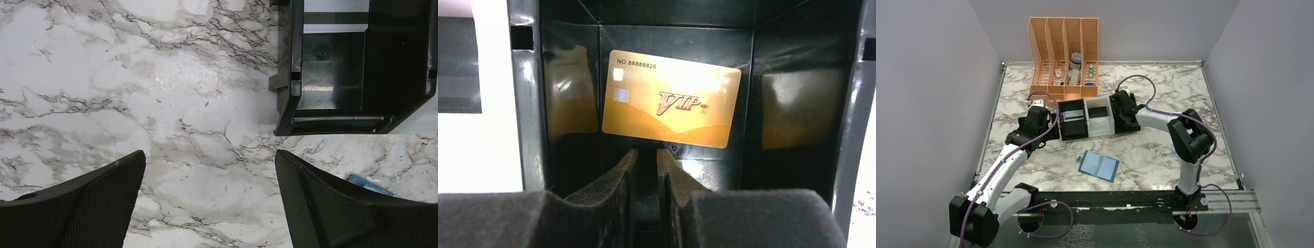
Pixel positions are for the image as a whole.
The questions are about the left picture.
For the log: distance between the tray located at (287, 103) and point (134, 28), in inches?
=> Close to 7.3in.
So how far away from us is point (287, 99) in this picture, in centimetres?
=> 18.9cm from the camera.
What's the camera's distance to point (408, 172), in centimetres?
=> Roughly 27.0cm from the viewpoint.
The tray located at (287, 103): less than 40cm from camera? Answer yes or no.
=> Yes.
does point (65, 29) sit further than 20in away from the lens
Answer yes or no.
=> No.
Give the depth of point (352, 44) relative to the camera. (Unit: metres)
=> Around 0.249m.
